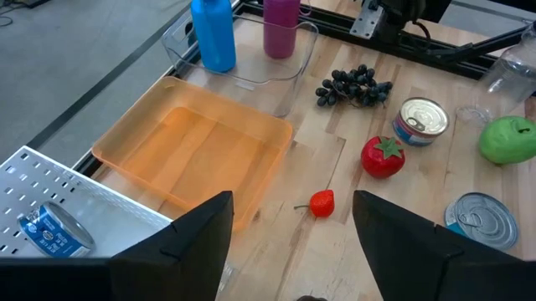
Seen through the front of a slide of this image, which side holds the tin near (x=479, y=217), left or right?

Right.

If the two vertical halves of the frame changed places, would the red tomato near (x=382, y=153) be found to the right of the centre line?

No.

